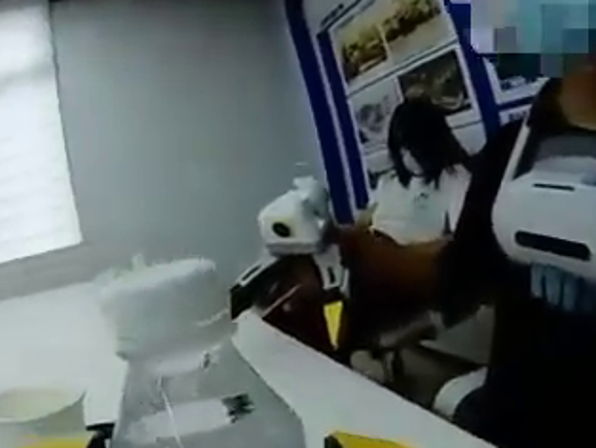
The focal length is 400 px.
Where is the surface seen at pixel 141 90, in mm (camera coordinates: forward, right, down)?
(2267, -940, -848)

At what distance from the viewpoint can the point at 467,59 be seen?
1393 mm

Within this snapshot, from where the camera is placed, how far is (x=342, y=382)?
1.265 ft

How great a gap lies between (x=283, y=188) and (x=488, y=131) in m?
1.504

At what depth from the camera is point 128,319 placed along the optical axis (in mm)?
81

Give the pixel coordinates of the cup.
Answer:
(31, 418)

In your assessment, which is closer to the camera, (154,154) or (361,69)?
(361,69)

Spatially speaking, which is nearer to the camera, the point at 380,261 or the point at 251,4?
the point at 380,261

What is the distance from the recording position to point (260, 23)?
2596mm

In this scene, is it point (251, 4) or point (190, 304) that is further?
point (251, 4)

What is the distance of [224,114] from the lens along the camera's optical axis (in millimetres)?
2488

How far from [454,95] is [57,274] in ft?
7.472

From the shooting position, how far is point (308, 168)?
8.927 feet

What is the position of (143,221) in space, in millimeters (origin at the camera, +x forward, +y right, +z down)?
(2280, -919, -23)

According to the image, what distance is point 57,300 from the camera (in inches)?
45.87

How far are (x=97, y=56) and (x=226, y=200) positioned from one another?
1.257 metres

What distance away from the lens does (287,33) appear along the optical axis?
2607mm

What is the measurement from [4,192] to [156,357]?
8.176 ft
